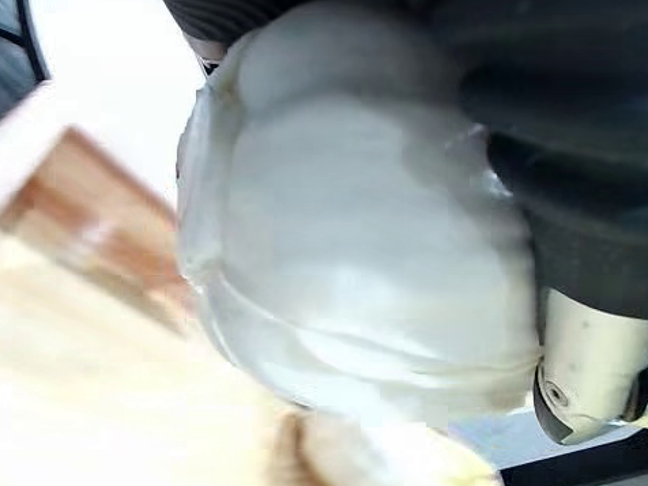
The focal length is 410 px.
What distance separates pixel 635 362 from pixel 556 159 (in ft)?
0.139

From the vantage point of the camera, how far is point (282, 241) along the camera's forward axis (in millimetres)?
76

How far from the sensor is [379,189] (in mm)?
73

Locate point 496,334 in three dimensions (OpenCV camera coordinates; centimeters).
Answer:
(3.4, 1.8, 7.7)

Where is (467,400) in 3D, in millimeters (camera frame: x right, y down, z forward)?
(32, 35, 86)

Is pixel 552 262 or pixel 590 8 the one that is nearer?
pixel 590 8

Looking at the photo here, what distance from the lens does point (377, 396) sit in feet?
0.281

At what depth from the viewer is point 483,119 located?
0.063 metres

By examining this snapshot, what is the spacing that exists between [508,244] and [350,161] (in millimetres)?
32

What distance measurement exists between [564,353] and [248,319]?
0.063 meters

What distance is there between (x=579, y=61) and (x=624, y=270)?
0.032 m

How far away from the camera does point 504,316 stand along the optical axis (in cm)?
7.6

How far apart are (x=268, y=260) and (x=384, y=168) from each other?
2.7 centimetres

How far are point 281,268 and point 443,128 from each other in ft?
0.125

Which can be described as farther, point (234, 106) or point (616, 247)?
point (234, 106)

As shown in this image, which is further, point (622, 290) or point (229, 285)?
point (229, 285)

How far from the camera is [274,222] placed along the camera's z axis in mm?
77

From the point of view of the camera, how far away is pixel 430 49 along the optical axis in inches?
2.76

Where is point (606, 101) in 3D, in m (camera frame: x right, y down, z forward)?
(0.035, -0.017, 0.048)

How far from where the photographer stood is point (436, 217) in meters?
0.072

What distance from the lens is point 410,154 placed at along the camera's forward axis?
0.235 feet
